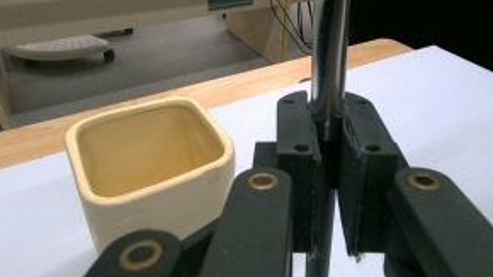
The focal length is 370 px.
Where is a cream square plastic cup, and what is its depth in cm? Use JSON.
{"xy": [150, 150], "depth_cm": 25.9}
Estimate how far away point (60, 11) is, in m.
1.226
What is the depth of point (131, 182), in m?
0.261
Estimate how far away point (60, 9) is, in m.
1.222
